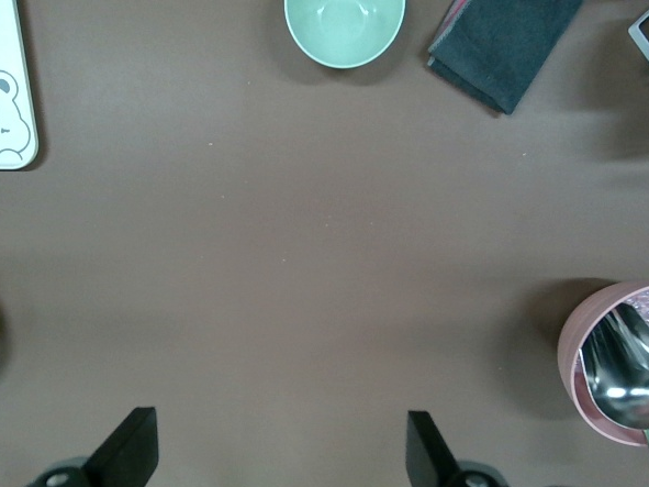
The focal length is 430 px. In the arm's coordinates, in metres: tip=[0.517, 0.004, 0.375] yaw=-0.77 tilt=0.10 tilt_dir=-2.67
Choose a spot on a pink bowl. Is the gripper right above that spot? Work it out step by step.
Pink bowl: pixel (590, 312)
Where the gripper would land: (311, 248)
Error right in the image ≈ 0.313 m
Error up in the image ≈ -0.063 m
Image right, in the arm's axes = (cos(yaw), sin(yaw)) = (cos(-0.77), sin(-0.77)) = (0.718, -0.696)
Image up, in the arm's axes = (-sin(yaw), cos(yaw)) = (0.696, 0.718)
Move = error right · image right + error up · image up = 0.313 · (0.718, -0.696) + (-0.063) · (0.696, 0.718) = (0.181, -0.263) m
Target = tip + move = (0.517, 0.004) + (0.181, -0.263) = (0.698, -0.259) m
Distance to move = √(0.181² + (-0.263)²) = 0.319 m
Lined up (within 0.02 m)? 0.319 ≥ 0.02, so no
